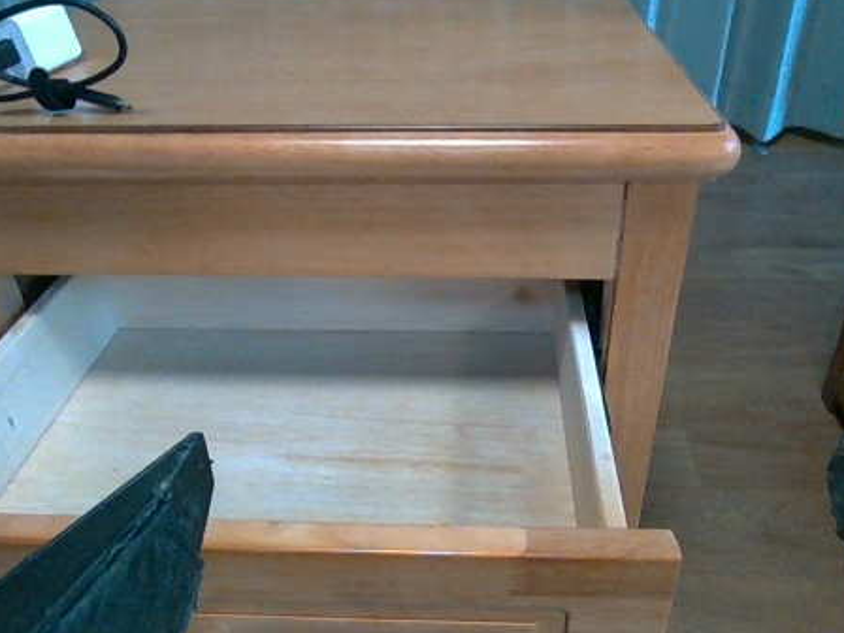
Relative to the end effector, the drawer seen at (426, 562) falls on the left.
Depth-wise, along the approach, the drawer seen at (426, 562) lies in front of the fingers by 11.2 cm.
